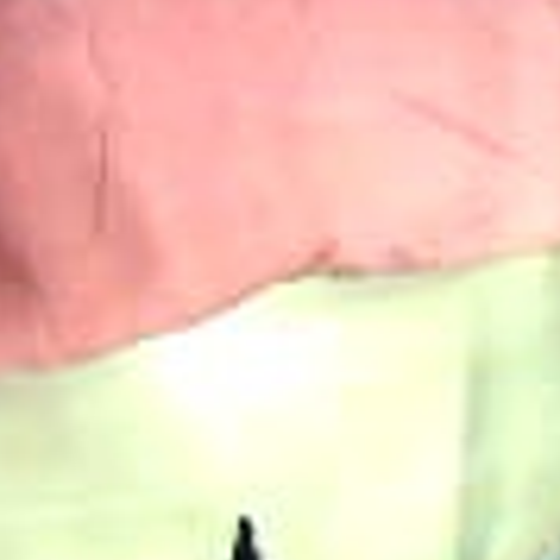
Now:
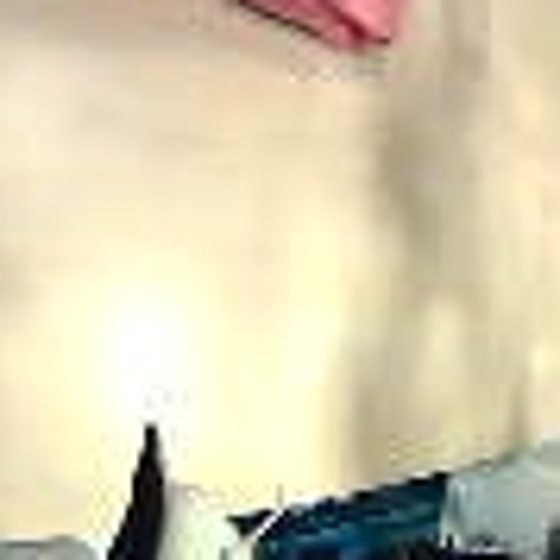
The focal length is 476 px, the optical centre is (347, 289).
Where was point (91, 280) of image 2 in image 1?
out of view
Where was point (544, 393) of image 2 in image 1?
out of view
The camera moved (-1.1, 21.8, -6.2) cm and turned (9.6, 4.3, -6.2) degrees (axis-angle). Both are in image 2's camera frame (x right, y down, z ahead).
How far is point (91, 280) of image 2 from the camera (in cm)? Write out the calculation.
Match in image 1: out of view, so can't triangulate
Depth by eye ≈ 23.1 cm
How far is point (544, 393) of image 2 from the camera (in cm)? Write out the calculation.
Match in image 1: out of view, so can't triangulate
Depth by eye ≈ 51.3 cm
